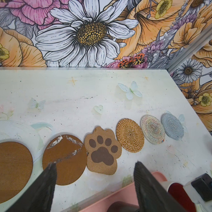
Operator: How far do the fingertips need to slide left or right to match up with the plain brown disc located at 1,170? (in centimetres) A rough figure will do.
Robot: 20 cm to the left
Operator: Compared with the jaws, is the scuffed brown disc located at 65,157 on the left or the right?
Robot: Left
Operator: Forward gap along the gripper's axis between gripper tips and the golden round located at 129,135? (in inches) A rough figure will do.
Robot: Roughly 10 in
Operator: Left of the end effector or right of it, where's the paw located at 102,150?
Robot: Right
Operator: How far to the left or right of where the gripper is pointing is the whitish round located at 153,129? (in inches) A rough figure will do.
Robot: 8 in to the right
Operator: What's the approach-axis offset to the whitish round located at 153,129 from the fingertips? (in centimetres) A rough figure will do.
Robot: Roughly 29 cm
